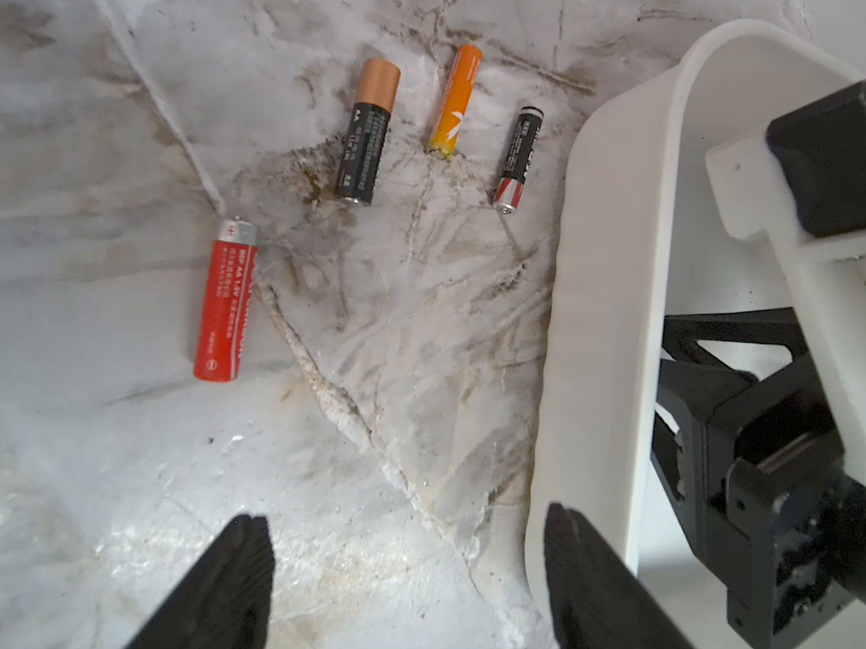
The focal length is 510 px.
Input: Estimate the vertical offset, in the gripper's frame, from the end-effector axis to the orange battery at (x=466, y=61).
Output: 6.1 cm up
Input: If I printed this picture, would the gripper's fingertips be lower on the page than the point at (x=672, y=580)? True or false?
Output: false
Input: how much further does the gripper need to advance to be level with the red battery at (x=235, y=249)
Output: approx. 8.2 cm
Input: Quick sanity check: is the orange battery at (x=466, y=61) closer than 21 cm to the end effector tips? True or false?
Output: true
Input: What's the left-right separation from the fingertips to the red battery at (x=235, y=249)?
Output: 5.6 cm to the left
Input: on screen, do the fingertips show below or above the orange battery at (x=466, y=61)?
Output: below
